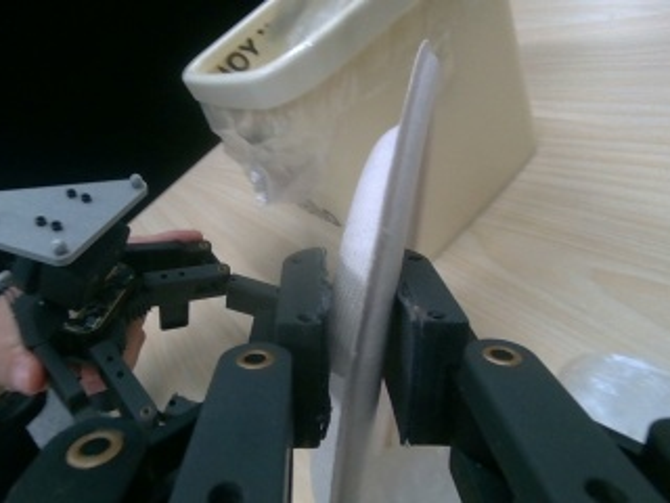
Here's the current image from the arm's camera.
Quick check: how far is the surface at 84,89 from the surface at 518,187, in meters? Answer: 1.13
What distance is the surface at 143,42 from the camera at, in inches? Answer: 44
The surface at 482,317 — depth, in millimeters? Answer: 237
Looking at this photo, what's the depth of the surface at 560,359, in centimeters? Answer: 20
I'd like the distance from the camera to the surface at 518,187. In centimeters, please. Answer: 29
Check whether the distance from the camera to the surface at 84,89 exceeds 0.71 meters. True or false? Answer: True.
